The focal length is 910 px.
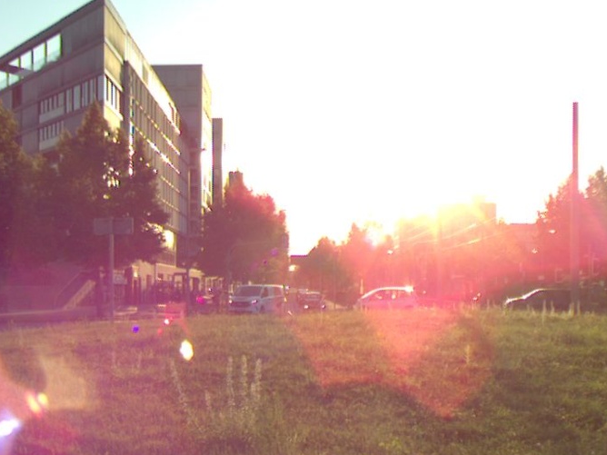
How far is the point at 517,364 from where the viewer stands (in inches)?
487

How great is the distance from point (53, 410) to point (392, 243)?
7329 cm

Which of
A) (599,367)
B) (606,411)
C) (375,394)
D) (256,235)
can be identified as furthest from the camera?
(256,235)

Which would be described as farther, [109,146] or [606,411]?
[109,146]

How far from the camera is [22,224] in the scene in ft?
152

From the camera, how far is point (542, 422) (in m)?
7.57

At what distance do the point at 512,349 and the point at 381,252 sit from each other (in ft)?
216

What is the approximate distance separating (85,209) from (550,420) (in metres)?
46.5

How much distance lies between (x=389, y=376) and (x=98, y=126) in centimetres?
4679

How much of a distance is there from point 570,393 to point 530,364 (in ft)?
8.96

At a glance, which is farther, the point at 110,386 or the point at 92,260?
the point at 92,260

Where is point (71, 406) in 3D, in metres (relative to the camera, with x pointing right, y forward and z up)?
(-2.28, 8.66, -1.70)

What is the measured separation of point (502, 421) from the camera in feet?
26.0

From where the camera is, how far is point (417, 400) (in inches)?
358

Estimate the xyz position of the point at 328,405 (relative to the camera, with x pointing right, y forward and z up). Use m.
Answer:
(0.24, 9.06, -1.74)

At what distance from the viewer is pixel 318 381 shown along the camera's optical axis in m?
10.2

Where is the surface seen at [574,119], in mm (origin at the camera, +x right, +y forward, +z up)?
(10864, 38027, 4204)

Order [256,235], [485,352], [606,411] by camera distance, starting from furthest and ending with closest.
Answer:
[256,235] > [485,352] > [606,411]

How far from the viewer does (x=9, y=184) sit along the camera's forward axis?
45.1m

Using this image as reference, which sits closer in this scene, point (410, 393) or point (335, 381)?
point (410, 393)

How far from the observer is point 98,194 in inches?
2105

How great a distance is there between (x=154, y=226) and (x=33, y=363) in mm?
41750

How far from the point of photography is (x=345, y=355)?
13594mm
